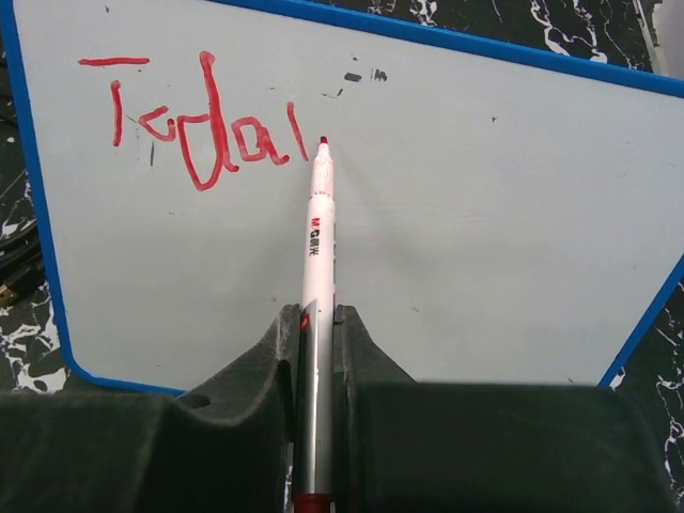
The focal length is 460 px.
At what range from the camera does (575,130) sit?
7.24 inches

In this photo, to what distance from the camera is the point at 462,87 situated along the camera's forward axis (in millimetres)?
177

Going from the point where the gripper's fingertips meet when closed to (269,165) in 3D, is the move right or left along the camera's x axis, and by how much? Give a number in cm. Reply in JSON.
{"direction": "left", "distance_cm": 2.3}

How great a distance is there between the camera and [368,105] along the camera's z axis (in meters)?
0.181

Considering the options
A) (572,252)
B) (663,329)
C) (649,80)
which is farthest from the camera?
(663,329)

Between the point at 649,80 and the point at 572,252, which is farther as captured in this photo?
the point at 572,252

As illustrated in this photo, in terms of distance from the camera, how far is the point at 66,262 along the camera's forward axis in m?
0.220

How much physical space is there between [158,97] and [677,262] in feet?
0.785

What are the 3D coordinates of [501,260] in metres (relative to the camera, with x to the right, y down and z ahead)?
(0.074, 0.002, 0.215)

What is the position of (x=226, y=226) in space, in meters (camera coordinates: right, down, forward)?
(-0.052, -0.014, 0.208)

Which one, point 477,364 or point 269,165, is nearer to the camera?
point 269,165

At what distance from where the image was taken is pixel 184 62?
0.174m

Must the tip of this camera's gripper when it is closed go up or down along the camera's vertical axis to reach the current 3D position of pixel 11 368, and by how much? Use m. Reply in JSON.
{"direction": "down", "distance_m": 0.049}

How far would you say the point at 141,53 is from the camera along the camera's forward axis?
17.3 centimetres

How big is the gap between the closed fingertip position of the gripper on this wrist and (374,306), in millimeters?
83

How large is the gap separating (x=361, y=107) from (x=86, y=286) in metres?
0.159

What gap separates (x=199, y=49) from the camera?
0.564 ft

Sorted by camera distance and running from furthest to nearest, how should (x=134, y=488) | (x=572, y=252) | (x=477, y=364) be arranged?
(x=477, y=364) → (x=572, y=252) → (x=134, y=488)

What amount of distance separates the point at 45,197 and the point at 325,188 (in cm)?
13.1

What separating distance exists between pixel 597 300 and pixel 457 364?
0.077 meters

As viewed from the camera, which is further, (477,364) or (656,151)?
(477,364)

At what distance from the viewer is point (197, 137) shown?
0.188 meters

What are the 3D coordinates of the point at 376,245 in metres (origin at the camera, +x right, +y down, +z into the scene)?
(0.016, -0.005, 0.212)

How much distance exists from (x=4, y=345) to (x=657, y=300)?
36.9cm

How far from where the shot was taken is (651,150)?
0.187 metres

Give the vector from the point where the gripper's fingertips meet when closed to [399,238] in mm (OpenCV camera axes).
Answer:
(33, -27, 61)

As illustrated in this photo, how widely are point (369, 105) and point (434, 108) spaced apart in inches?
1.01
